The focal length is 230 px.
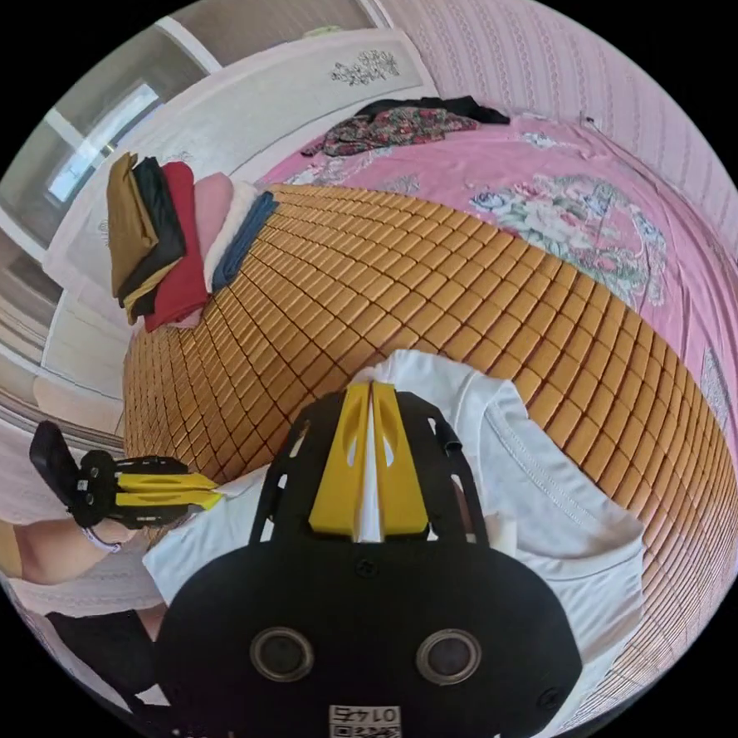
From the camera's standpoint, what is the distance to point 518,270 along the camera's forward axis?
220mm

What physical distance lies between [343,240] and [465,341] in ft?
0.782

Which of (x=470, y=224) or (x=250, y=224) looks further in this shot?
(x=250, y=224)

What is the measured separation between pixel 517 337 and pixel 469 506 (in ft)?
0.624

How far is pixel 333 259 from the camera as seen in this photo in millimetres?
309

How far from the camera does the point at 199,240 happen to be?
30.9 cm

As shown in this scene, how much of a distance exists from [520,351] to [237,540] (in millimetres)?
367

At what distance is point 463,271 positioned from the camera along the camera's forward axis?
239mm

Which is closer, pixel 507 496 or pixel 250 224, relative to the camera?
pixel 507 496

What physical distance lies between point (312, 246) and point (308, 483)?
366mm

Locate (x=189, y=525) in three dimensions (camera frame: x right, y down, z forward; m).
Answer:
(-0.251, 0.212, 0.219)

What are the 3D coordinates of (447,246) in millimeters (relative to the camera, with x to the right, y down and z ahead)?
(96, -152, 260)

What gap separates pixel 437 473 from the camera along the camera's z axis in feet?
0.227

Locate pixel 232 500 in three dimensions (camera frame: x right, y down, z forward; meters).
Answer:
(-0.161, 0.152, 0.219)

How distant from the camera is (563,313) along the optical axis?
0.616 ft

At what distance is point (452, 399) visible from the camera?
186 mm

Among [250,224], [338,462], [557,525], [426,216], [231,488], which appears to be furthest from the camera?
[250,224]

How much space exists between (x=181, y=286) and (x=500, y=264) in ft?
1.587

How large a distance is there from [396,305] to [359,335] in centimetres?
5.2

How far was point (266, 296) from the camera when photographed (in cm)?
32.8

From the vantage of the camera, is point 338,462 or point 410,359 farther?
point 410,359

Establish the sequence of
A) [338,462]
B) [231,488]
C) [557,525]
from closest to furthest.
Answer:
1. [338,462]
2. [557,525]
3. [231,488]

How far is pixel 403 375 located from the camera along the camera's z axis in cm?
20.6
